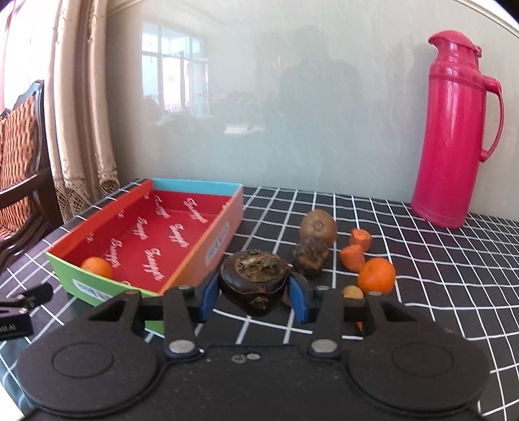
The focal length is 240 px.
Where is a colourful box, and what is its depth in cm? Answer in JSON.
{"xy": [166, 233], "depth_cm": 35.7}
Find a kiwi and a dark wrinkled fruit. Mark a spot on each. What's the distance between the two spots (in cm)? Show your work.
Kiwi: at (318, 224), depth ≈ 28.6 cm
Dark wrinkled fruit: at (310, 253), depth ≈ 26.7 cm
Gap across the image ≈ 3.6 cm
Depth gap = 28.6 - 26.7 = 1.9 cm
Distance = sqrt(gap across the image^2 + depth gap^2) = sqrt(3.6^2 + 1.9^2) = 4.1 cm
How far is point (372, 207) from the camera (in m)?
0.44
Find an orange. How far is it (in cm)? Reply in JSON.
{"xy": [377, 275], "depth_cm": 22.3}
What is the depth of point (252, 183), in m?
0.59
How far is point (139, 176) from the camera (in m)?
0.67
